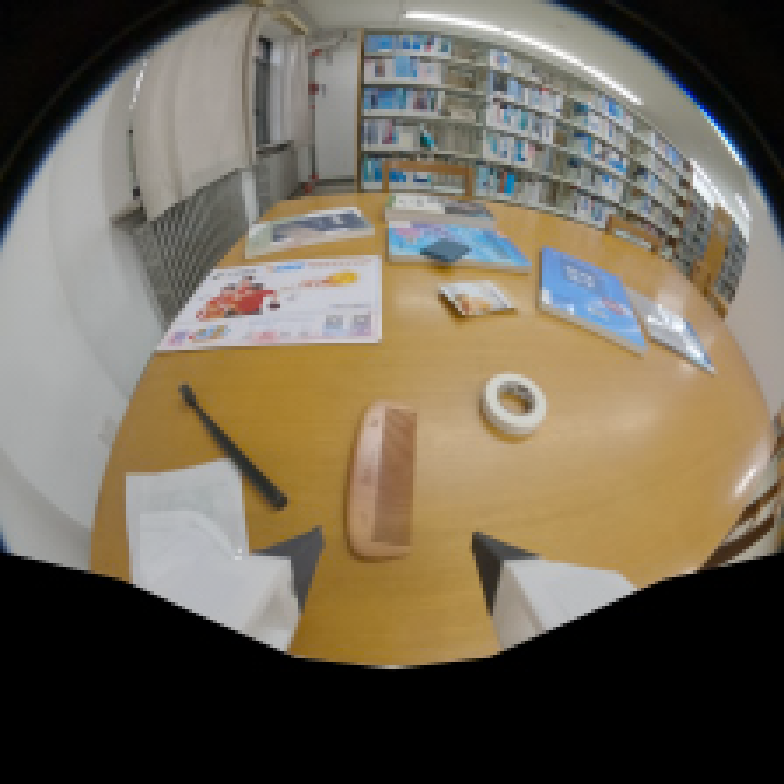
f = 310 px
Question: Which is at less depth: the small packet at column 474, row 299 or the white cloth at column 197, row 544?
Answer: white cloth

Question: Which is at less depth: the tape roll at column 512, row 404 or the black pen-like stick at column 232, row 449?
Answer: black pen-like stick

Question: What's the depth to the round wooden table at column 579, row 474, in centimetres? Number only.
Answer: 24.0

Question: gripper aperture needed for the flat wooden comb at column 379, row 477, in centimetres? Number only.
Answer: 4.7

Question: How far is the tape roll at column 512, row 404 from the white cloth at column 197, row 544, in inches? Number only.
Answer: 12.4

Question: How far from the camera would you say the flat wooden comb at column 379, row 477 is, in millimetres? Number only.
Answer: 236

